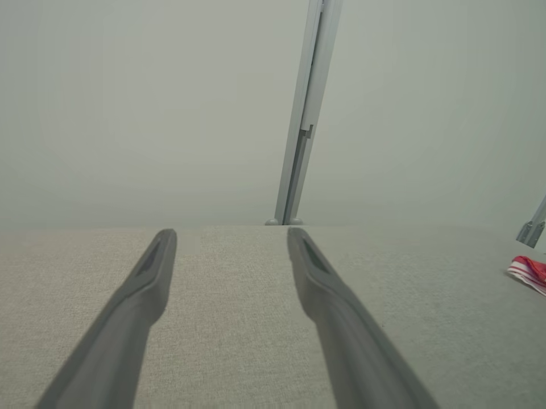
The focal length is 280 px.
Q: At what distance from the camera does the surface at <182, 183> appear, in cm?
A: 67.8
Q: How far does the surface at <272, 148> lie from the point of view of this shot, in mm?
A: 727
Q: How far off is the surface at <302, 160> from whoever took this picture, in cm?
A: 77.5
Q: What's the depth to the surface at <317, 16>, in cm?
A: 65.7
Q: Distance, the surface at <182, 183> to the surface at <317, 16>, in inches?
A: 19.4
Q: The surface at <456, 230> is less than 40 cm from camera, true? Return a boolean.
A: false
